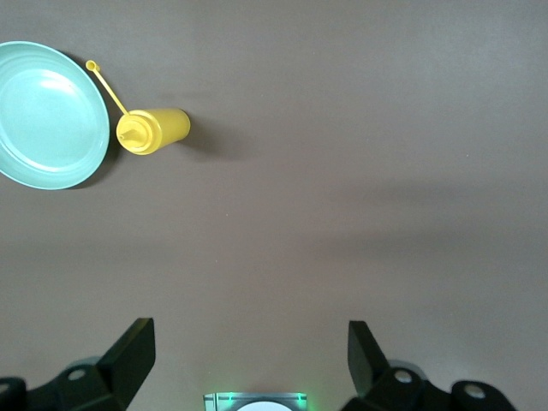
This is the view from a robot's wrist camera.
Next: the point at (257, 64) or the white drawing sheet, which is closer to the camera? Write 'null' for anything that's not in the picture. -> null
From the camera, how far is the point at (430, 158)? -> Around 49.9 centimeters
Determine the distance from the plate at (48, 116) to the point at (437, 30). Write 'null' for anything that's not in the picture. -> Around 56.0 centimeters
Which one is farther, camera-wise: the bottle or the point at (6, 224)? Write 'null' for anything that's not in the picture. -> The point at (6, 224)
